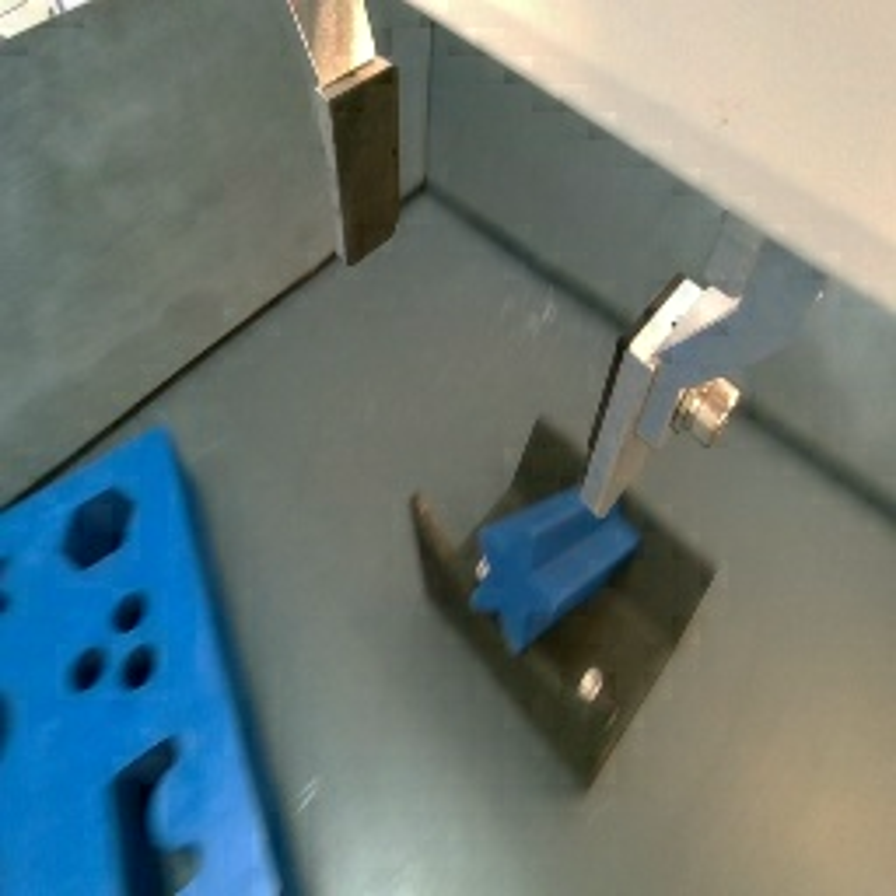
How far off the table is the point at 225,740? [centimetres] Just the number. 5.0
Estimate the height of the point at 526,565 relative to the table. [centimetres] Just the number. 9.0
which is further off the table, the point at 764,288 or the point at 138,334 point at 764,288
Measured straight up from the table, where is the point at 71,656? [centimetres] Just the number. 5.0
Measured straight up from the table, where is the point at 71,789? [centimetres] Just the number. 5.0
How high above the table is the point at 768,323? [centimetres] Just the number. 23.6
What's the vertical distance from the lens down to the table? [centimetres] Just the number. 29.6
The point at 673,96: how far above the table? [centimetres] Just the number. 26.1
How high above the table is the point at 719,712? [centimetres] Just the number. 0.0
